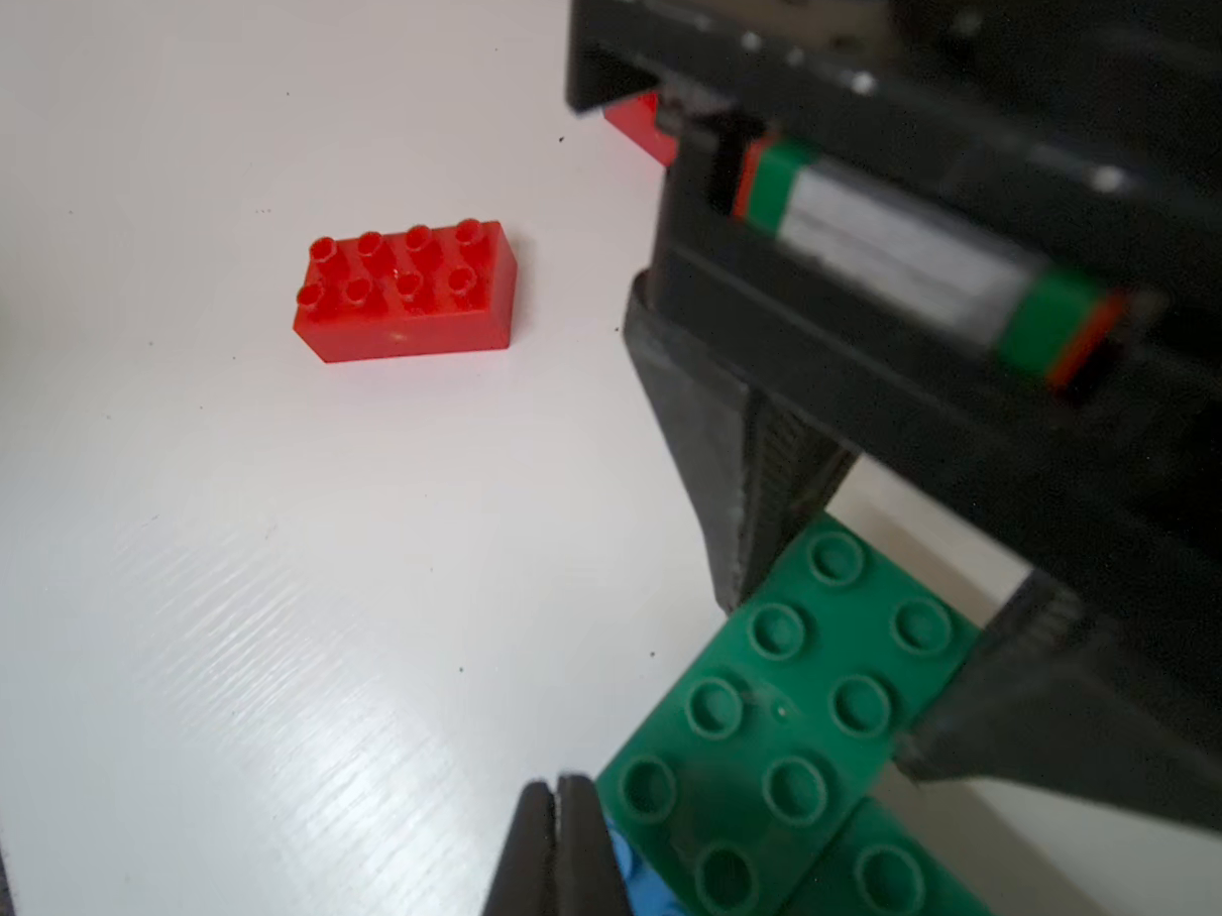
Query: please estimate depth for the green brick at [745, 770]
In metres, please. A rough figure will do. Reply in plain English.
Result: The scene depth at the green brick at [745, 770] is 0.12 m.
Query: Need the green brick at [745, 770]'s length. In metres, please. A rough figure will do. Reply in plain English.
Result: Judging from the image, the green brick at [745, 770] is about 0.07 m long.
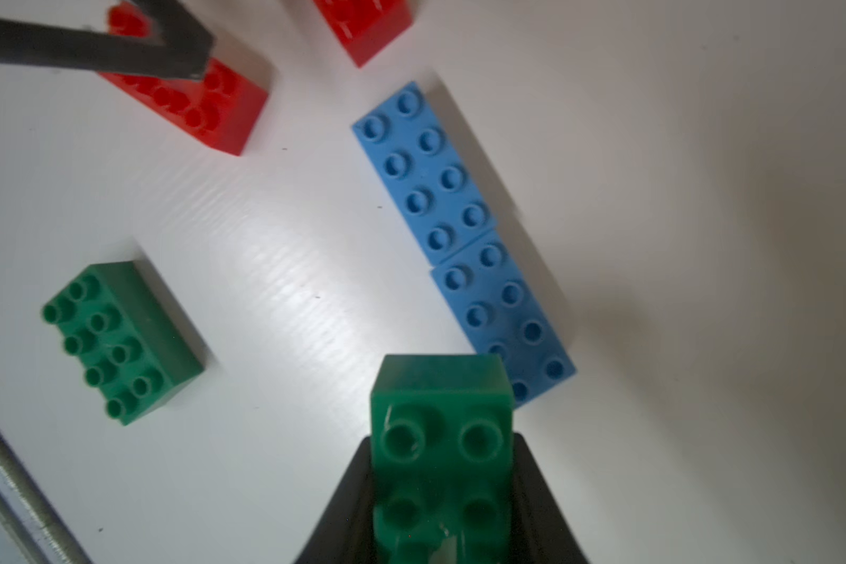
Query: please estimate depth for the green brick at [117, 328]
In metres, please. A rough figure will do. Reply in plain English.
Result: The scene depth at the green brick at [117, 328] is 0.16 m.
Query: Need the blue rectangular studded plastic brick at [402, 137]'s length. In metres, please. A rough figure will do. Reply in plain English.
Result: Judging from the image, the blue rectangular studded plastic brick at [402, 137] is about 0.06 m long.
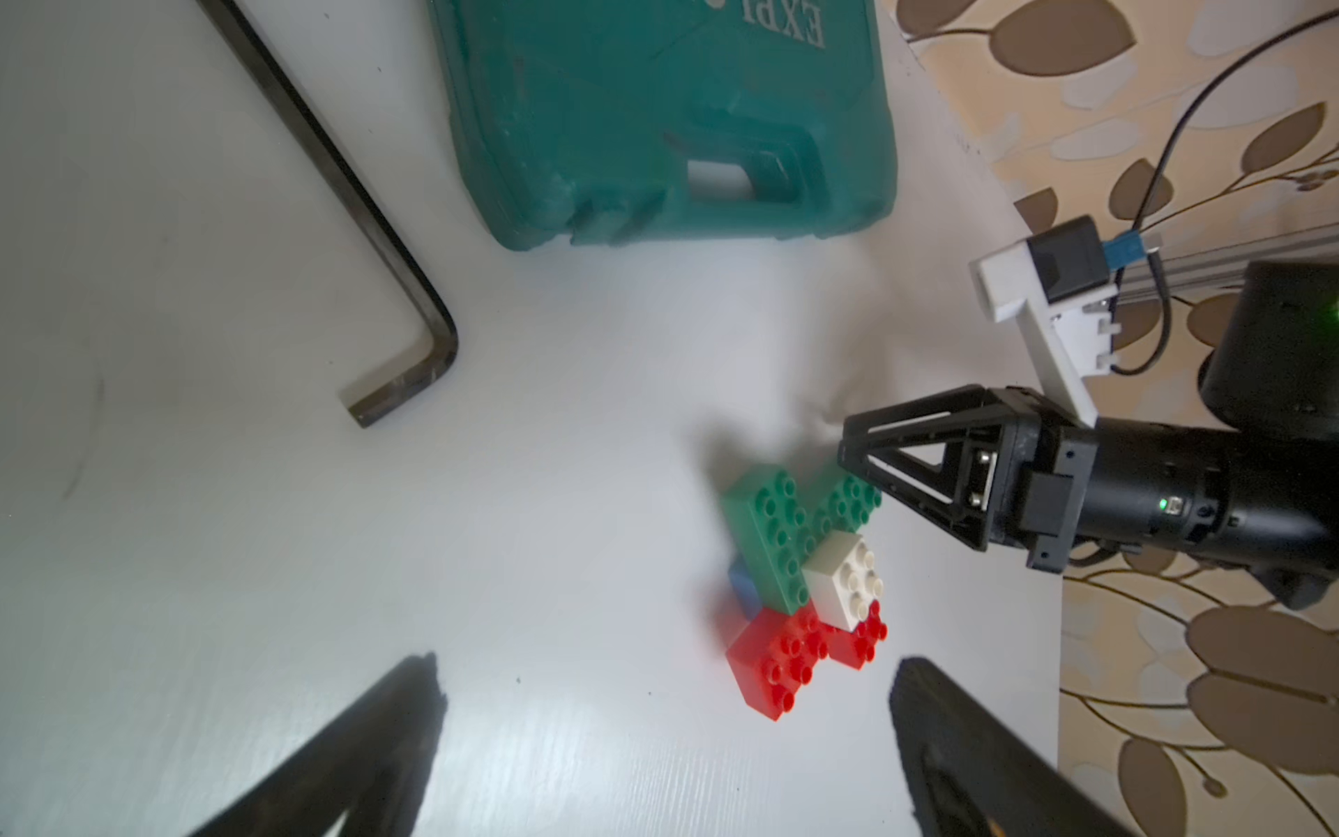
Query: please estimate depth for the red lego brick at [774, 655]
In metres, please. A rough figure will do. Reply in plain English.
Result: The scene depth at the red lego brick at [774, 655] is 0.23 m.
